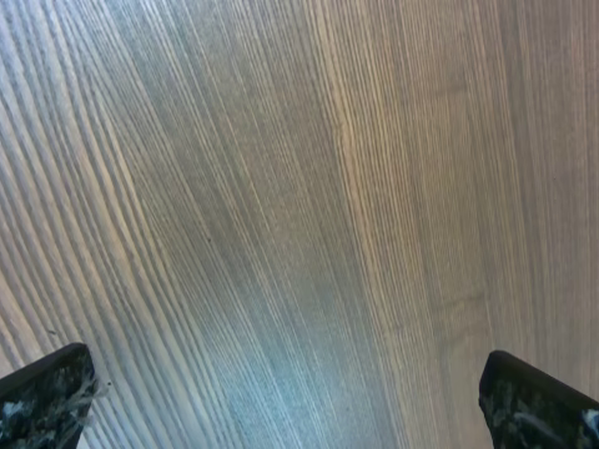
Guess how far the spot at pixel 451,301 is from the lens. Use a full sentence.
The range from the camera to the spot at pixel 451,301 is 32.5 cm.
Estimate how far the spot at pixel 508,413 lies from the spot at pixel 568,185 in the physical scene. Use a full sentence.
Measured in 3D, the distance from the spot at pixel 568,185 to the spot at pixel 508,413 is 30.7 cm.
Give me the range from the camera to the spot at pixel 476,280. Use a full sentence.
Looking through the camera, the spot at pixel 476,280 is about 32.7 cm away.
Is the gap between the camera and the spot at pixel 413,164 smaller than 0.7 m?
yes
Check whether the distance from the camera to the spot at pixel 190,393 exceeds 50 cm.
no
